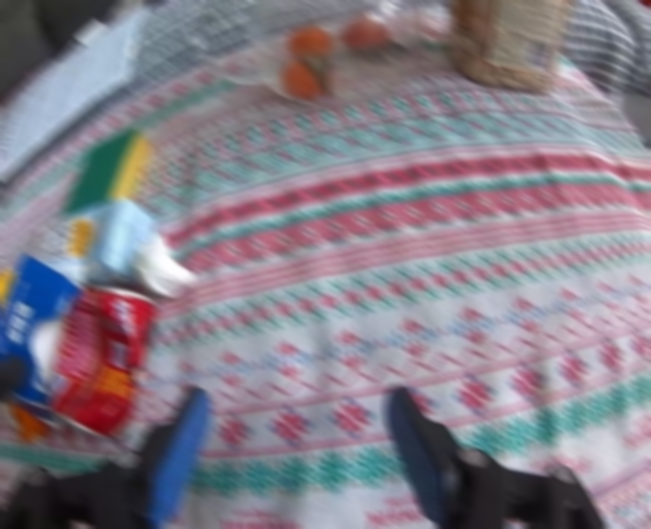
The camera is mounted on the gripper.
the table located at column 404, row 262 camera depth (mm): 165
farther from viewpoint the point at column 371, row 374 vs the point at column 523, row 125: point at column 523, row 125
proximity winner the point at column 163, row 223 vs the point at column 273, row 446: point at column 273, row 446
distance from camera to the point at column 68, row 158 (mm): 294
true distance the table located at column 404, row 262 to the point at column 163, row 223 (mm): 164
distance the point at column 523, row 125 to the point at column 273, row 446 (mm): 257
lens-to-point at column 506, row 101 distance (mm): 209
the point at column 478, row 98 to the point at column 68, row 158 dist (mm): 421
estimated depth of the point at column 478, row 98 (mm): 213
